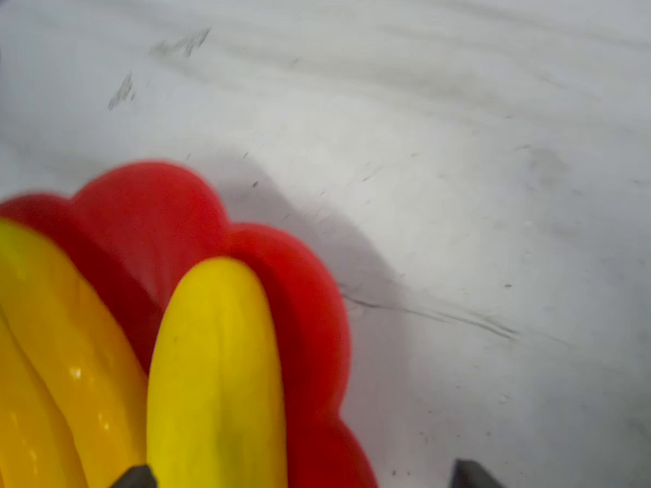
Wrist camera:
(1) Of the two upright gridlines in a rule-of-thirds overlay, which one, right or left, is closer to the yellow mango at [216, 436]?
Solution: left
(2) Taking max over x of the image's centre point and the red flower-shaped fruit bowl at [143, 222], which would be picked, the object or the centre?
Solution: the centre
